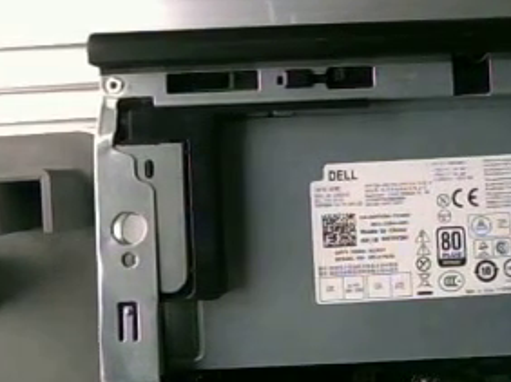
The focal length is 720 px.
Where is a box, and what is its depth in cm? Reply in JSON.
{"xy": [410, 250], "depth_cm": 21.8}
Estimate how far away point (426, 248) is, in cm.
21.8
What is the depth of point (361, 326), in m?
0.217
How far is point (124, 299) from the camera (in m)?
0.203
